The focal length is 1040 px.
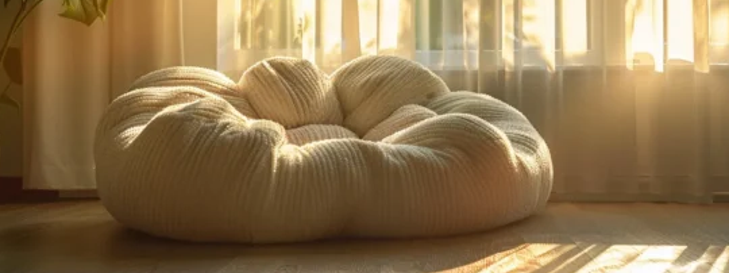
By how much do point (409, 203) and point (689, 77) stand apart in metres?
1.23

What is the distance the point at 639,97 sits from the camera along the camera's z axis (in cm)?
294

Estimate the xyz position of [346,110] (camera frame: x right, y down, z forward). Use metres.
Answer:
(-0.05, -0.07, 2.77)

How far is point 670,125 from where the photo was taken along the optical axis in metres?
2.94

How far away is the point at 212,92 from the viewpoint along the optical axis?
8.67 ft

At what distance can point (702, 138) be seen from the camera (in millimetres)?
2907

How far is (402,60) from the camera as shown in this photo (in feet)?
9.08

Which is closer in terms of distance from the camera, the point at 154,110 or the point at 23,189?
the point at 154,110

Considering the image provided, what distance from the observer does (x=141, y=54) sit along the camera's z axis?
9.89ft

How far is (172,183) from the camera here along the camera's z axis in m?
2.03

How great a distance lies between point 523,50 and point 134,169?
131 centimetres

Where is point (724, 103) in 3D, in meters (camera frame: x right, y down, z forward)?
(1.02, -0.09, 2.93)

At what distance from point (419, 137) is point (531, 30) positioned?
0.89 meters

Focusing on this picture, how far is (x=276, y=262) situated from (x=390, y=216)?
0.32 metres

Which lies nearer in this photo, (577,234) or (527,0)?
(577,234)

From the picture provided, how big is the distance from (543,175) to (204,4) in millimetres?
1177

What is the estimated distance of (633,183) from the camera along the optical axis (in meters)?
2.94

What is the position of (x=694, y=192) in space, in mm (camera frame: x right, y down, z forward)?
(925, 157, 2901)

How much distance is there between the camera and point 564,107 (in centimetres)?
297

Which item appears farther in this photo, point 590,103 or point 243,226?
point 590,103

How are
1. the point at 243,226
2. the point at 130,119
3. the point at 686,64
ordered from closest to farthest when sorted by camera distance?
the point at 243,226 → the point at 130,119 → the point at 686,64

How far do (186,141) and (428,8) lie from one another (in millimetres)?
1178

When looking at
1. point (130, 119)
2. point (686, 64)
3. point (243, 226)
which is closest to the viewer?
point (243, 226)
